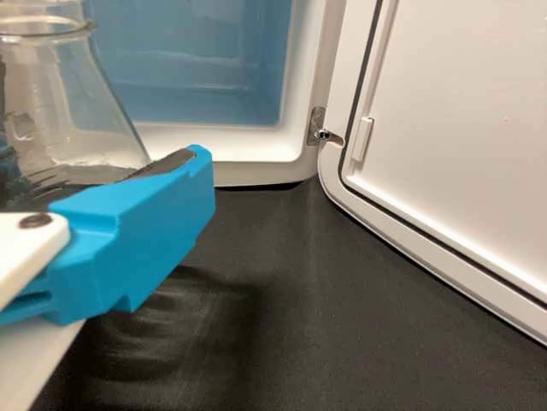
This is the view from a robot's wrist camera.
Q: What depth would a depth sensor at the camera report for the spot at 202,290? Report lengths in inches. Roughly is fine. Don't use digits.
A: Nine inches.
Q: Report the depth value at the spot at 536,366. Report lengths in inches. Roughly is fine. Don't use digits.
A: Eight inches.
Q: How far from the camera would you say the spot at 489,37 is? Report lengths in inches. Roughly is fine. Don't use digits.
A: Eight inches.
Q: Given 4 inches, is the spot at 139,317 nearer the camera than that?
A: Nope.
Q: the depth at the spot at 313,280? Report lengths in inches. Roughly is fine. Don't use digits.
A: Ten inches.
